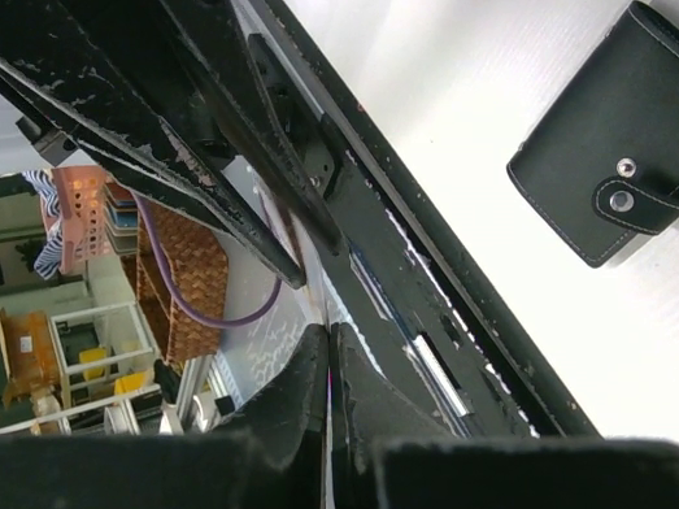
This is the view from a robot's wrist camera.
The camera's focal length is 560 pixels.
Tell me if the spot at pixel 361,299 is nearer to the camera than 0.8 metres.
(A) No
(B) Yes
B
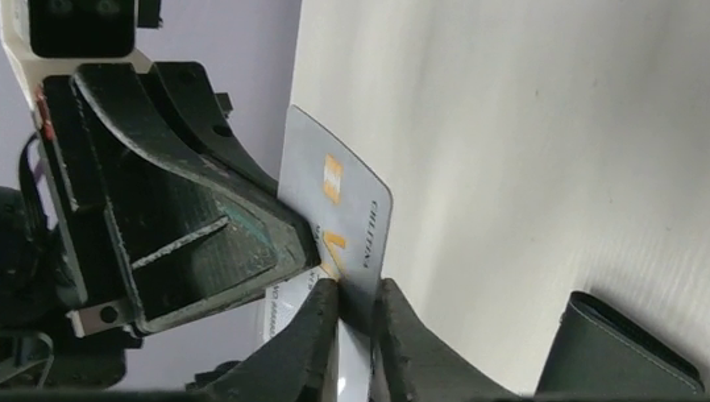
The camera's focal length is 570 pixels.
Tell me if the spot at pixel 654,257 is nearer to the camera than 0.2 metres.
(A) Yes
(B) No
B
